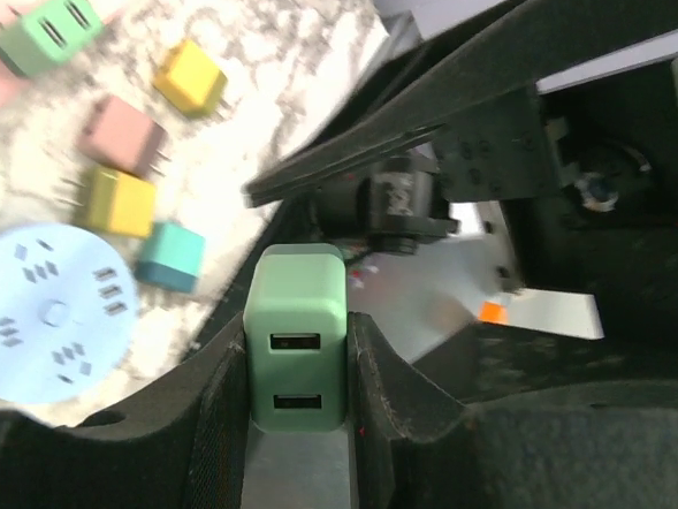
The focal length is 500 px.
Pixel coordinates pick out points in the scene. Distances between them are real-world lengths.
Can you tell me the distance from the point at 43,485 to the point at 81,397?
13.56 inches

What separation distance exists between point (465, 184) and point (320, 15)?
0.410 metres

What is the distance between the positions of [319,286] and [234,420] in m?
0.041

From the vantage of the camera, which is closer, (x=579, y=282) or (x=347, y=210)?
(x=579, y=282)

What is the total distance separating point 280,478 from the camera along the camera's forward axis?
0.494m

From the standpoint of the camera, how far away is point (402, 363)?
102mm

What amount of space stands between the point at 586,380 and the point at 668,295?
3.5 cm

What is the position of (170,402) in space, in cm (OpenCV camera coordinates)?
(-2.7, 2.4, 7.9)

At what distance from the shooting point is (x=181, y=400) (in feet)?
0.265

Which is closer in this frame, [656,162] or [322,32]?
[656,162]

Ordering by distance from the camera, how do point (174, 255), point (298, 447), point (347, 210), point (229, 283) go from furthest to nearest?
point (298, 447) → point (347, 210) → point (229, 283) → point (174, 255)

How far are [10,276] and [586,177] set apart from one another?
290 mm

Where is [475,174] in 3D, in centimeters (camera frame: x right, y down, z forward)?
(5.0, -2.9, 18.4)

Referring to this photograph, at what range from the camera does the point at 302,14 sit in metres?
0.502

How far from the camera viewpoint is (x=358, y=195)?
47.5 centimetres

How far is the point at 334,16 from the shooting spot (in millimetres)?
542

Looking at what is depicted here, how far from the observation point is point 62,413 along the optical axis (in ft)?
1.068

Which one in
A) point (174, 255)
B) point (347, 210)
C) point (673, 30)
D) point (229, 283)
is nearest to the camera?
point (673, 30)

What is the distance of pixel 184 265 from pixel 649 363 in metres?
0.302

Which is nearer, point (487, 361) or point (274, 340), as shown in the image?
point (274, 340)

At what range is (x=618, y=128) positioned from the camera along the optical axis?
15.2cm

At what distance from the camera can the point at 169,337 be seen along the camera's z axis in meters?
0.391

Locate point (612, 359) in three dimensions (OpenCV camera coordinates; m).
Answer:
(0.085, 0.033, 0.155)
